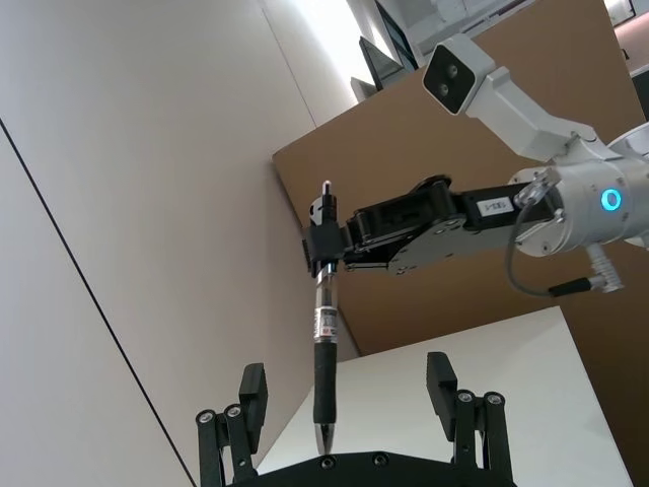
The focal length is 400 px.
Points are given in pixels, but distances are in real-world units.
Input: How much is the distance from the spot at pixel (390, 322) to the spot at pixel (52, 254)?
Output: My estimate is 71.7 centimeters.
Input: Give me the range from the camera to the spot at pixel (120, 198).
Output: The spot at pixel (120, 198) sits about 59.6 centimeters away.
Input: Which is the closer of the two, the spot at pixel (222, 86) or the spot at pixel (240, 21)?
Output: The spot at pixel (222, 86) is in front.
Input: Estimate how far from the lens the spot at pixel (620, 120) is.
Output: About 73.1 centimeters.
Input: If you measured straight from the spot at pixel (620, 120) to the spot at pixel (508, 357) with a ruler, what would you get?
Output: approx 48.3 centimeters
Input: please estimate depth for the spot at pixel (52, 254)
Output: It's 48.6 centimeters away.
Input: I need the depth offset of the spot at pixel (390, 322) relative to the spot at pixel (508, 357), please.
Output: Depth difference is 25.2 centimeters.
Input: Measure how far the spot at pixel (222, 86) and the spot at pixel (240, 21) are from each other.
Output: It comes to 34.3 centimeters.
